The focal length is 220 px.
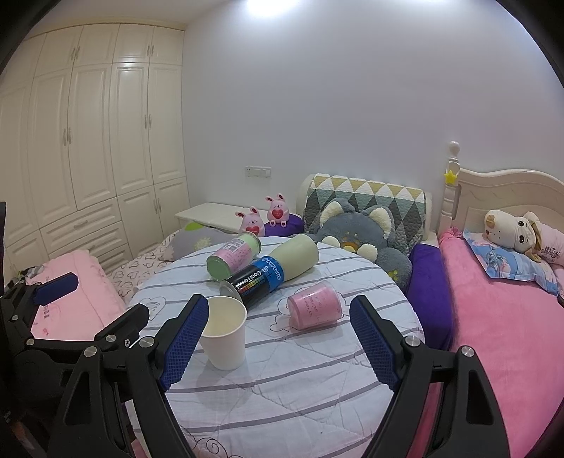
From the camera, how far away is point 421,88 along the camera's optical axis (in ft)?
2.44

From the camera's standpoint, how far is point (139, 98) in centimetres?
131.9

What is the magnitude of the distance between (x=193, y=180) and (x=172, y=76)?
115.2 centimetres

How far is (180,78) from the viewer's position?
1.56 meters

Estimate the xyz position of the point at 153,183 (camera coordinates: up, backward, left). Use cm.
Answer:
(53.6, -174.6, 116.6)

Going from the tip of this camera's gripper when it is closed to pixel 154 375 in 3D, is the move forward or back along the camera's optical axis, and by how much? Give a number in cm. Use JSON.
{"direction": "back", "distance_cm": 6.9}

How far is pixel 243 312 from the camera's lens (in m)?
0.25

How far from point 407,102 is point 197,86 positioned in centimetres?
170.7

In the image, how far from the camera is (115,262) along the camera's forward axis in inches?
60.88

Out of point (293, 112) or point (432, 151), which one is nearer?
point (432, 151)

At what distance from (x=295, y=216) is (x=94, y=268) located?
1.17 metres

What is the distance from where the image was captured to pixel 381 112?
93.8 centimetres

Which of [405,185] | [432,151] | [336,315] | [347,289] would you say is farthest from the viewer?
[405,185]

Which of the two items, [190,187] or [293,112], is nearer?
[293,112]

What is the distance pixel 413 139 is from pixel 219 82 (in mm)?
1494

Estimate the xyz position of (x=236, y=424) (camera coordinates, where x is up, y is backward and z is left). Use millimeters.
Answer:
(-207, -177, 47)

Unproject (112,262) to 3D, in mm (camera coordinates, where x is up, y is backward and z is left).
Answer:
(-196, -1518, 1478)

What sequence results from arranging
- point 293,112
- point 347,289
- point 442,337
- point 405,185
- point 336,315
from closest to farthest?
1. point 336,315
2. point 347,289
3. point 442,337
4. point 405,185
5. point 293,112

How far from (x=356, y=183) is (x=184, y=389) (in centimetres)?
117.4

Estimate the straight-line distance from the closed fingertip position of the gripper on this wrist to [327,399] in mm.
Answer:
181

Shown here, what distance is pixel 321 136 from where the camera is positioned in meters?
1.19

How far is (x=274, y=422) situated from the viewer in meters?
0.18

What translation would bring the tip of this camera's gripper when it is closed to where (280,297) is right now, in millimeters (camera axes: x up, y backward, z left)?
(-69, -269, -4)

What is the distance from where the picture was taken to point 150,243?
6.065 ft

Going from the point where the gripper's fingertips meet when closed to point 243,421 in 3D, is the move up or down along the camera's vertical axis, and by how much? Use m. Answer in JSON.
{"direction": "down", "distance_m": 0.168}

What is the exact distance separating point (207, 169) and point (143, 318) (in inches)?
75.73

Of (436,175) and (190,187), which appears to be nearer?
(436,175)
